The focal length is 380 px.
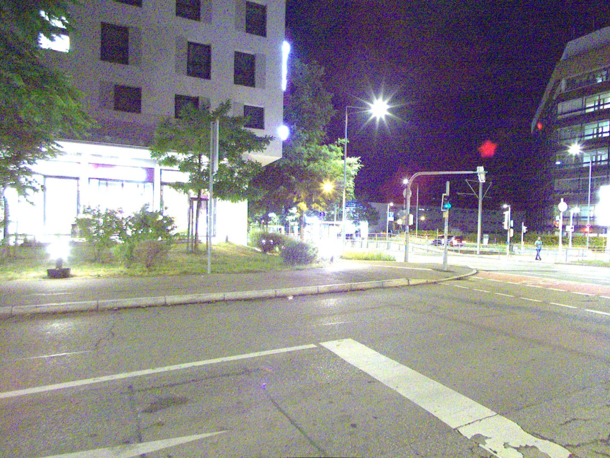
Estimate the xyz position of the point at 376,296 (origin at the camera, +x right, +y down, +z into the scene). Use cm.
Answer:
(156, 140, 803)

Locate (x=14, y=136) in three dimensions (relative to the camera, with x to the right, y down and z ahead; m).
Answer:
(-7.25, -2.22, 9.82)

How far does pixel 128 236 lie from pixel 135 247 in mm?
1847

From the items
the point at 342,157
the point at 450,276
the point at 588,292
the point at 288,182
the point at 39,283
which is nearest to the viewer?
the point at 39,283

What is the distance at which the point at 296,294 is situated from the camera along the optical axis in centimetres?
815

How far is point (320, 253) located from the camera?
44.3ft

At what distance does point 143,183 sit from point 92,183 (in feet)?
7.42

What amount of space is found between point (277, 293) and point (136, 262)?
5130 millimetres

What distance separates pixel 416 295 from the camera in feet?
27.2

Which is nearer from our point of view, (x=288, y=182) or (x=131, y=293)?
(x=131, y=293)

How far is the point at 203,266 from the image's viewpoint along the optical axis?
33.2 feet

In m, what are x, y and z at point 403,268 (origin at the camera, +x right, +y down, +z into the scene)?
(3.48, 1.33, 13.00)

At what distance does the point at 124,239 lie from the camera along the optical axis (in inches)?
445

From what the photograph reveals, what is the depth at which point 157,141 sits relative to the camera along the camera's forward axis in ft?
45.7

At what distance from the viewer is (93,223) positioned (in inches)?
438

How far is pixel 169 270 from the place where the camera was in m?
9.44

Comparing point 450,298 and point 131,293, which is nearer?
point 131,293

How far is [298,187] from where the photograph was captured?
1177 inches

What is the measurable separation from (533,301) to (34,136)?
12.9 m

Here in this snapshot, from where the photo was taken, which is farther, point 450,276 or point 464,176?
point 464,176

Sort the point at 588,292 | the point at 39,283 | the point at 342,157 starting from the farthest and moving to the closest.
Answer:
the point at 342,157 > the point at 588,292 > the point at 39,283

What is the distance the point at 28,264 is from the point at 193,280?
14.3 ft

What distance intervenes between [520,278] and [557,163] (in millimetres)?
55628
